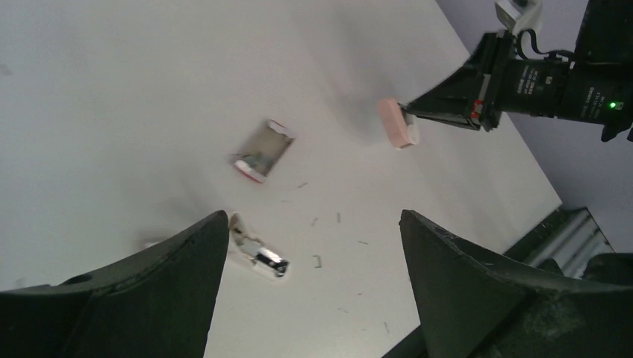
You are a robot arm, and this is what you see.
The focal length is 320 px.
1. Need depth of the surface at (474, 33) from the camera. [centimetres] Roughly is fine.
72 centimetres
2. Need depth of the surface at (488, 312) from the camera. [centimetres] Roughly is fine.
7 centimetres
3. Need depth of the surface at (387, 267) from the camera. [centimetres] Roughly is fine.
40 centimetres
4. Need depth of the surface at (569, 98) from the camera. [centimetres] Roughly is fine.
30 centimetres
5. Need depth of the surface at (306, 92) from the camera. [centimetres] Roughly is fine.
44 centimetres
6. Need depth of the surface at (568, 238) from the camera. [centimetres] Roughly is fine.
59 centimetres
